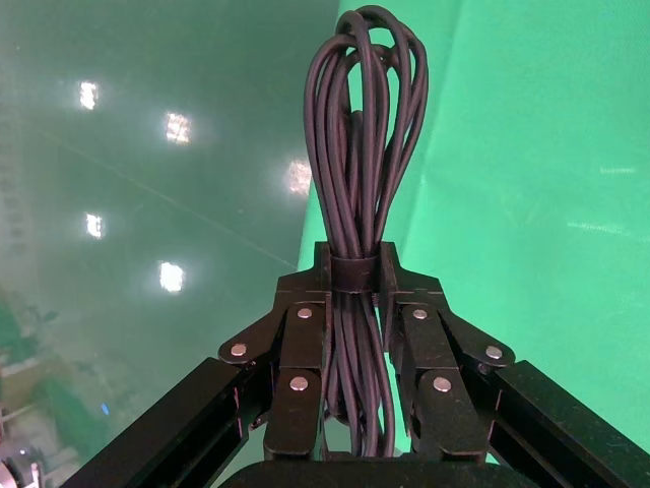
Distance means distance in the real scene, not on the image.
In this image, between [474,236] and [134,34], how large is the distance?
47.7 centimetres

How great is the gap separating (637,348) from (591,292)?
0.050 meters

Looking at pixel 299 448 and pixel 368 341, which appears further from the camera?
pixel 368 341

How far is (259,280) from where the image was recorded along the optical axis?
1.765 ft

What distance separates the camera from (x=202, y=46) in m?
0.488

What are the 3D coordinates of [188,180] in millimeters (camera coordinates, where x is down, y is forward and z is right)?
(-81, 565, -174)

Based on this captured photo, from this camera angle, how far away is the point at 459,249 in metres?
0.377

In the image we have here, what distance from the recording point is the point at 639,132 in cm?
28.4

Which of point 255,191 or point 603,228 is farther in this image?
point 255,191

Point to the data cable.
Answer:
[364,123]

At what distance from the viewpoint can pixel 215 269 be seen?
583mm

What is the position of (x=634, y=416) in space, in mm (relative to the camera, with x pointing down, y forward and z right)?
(131, 329, 236)

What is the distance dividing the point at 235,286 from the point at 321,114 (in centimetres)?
44.7

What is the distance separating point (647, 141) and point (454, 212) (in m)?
0.140

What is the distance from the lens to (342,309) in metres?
0.158

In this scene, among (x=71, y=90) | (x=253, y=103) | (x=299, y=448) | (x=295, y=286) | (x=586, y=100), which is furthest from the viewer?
(x=71, y=90)

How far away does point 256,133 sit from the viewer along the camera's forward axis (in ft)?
1.562

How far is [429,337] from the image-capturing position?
110 mm
